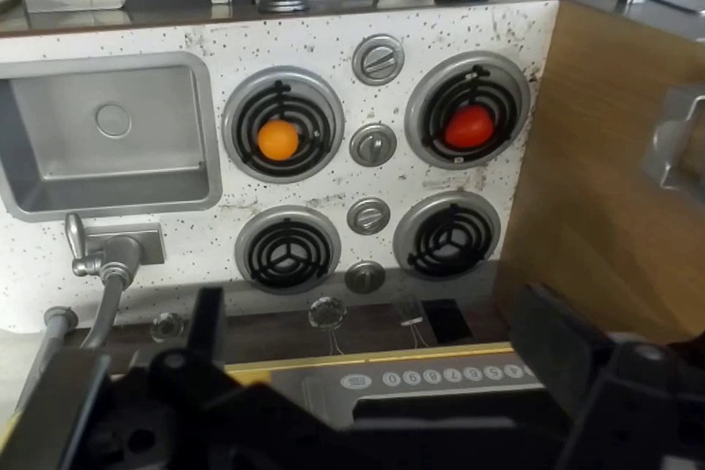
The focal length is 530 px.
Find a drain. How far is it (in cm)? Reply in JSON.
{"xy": [114, 121], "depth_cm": 64.7}
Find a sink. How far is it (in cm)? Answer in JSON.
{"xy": [128, 156], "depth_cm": 67.3}
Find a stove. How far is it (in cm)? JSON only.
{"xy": [289, 252], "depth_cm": 66.3}
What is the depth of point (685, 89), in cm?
36.0
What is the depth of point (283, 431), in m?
0.085
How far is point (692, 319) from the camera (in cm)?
40.1
